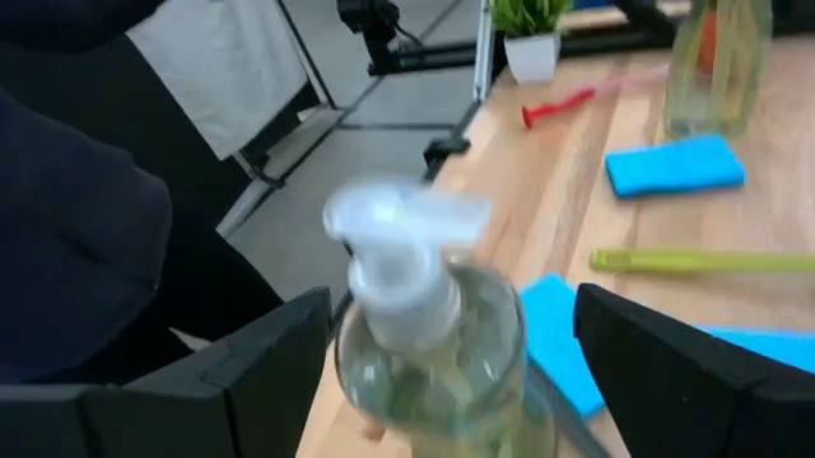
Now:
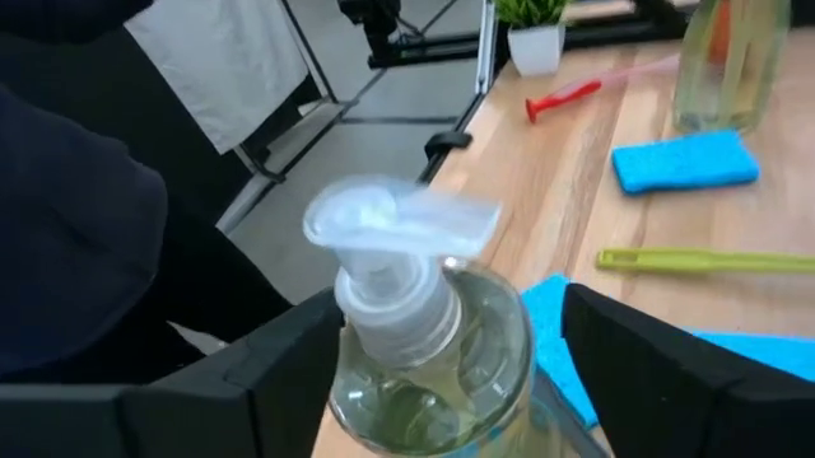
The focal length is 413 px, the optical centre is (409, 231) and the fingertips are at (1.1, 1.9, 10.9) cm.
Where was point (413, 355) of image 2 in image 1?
[417, 340]
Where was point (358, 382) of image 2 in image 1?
[370, 363]
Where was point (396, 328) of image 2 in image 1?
[403, 315]
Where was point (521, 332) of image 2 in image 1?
[514, 322]
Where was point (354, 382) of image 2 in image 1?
[367, 363]
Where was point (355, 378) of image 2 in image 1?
[368, 359]
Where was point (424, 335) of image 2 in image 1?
[427, 322]
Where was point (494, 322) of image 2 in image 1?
[489, 312]
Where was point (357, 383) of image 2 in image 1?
[369, 364]
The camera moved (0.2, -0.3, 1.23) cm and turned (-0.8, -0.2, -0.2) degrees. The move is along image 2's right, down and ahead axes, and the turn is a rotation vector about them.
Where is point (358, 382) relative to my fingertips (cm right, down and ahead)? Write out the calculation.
In image 1: (370, 363)
Lens distortion: small
Without the rotation = (370, 363) rotated by (0.8, 0.2, 0.2) degrees = (371, 356)
Disparity in y = 356 - 382 = -26 px
Pixels from centre = 356 - 231 = 125 px
Depth = (focal length * move down - pixels from centre * move ahead) / disparity = (413 * (-0.3) - 125 * 1.23) / (-26) = (-123.9 - 153.75) / (-26) = -277.65 / (-26) = 10.7 cm
Right of the camera = (x - centre x) * depth / focal length = (358 - 409) * 10.7 / 413 = -1.3 cm
Down from the camera = (y - centre y) * depth / focal length = (382 - 231) * 10.7 / 413 = 3.9 cm
From the fingertips = (right, down, depth) - fingertips = (-1.3, 3.9, 10.7) - (1.1, 1.9, 10.9) = (-2.4, 2.0, -0.2) cm
Would closing now pinch that exact spot? no
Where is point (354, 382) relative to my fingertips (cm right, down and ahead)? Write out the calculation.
In image 1: (367, 363)
Lens distortion: small
Without the rotation = (367, 363) rotated by (0.8, 0.2, 0.2) degrees = (368, 356)
Disparity in y = 356 - 382 = -26 px
Pixels from centre = 356 - 231 = 125 px
Depth = (focal length * move down - pixels from centre * move ahead) / disparity = (413 * (-0.3) - 125 * 1.23) / (-26) = (-123.9 - 153.75) / (-26) = -277.65 / (-26) = 10.7 cm
Right of the camera = (x - centre x) * depth / focal length = (354 - 409) * 10.7 / 413 = -1.4 cm
Down from the camera = (y - centre y) * depth / focal length = (382 - 231) * 10.7 / 413 = 3.9 cm
From the fingertips = (right, down, depth) - fingertips = (-1.4, 3.9, 10.7) - (1.1, 1.9, 10.9) = (-2.5, 2.0, -0.2) cm
Would closing now pinch that exact spot? no
